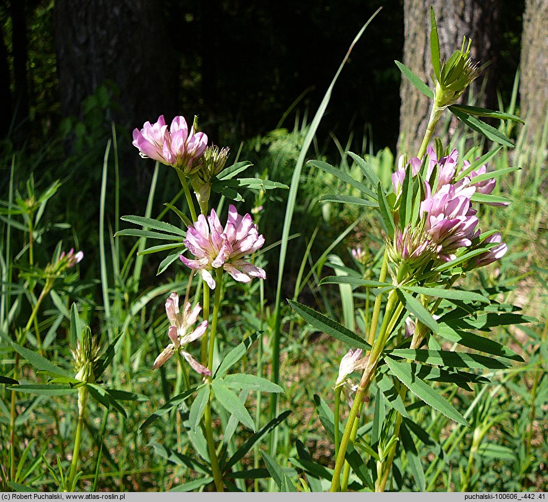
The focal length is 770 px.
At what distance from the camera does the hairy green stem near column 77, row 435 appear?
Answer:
32.0 centimetres.
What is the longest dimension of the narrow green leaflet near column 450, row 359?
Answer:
About 4.4 centimetres.
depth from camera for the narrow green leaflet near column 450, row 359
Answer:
Looks like 27.9 centimetres.
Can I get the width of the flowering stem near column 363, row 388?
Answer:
The flowering stem near column 363, row 388: about 0.3 centimetres.
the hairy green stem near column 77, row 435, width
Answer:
It measures about 0.3 centimetres.
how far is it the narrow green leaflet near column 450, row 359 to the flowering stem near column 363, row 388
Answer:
roughly 3.4 centimetres
